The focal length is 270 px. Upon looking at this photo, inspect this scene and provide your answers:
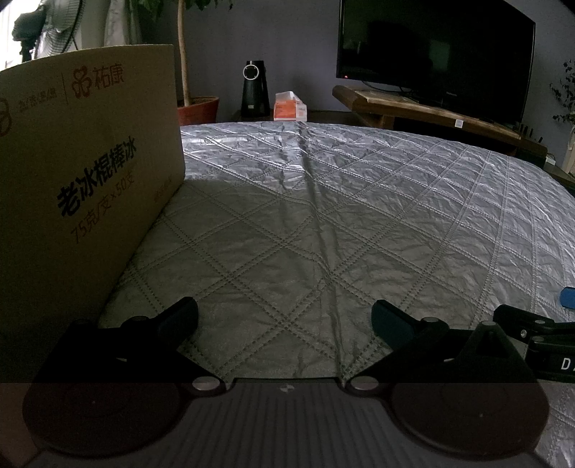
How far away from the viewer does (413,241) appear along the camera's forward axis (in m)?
0.21

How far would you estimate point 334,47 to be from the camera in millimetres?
1039

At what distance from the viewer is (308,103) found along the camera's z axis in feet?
4.00

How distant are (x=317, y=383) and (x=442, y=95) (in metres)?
1.29

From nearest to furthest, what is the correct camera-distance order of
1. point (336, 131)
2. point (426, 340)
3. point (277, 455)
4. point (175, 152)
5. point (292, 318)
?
point (277, 455)
point (426, 340)
point (292, 318)
point (175, 152)
point (336, 131)

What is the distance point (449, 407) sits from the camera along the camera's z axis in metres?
0.05

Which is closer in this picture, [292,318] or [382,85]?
[292,318]

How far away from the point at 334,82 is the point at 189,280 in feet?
4.32

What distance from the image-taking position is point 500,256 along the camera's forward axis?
19.7cm

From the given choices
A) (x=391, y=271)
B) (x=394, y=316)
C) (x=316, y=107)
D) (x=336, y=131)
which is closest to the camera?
(x=394, y=316)

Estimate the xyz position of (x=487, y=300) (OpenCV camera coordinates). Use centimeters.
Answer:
(15.2, 4.3, 16.0)

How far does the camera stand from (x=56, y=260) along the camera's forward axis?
97mm

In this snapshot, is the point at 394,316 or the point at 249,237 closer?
the point at 394,316

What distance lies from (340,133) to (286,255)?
0.32m

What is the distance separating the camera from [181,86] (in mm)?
1090

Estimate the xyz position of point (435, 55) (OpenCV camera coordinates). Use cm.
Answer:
(62.3, -78.9, 79.6)

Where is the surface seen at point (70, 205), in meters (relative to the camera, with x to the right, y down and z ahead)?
(-0.111, -0.020, 0.104)

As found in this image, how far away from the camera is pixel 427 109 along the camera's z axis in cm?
83.2

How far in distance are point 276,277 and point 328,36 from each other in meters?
1.33

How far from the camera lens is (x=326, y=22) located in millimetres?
955

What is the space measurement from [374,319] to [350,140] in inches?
13.80

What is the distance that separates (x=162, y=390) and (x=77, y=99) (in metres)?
0.14

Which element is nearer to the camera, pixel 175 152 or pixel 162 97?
pixel 162 97
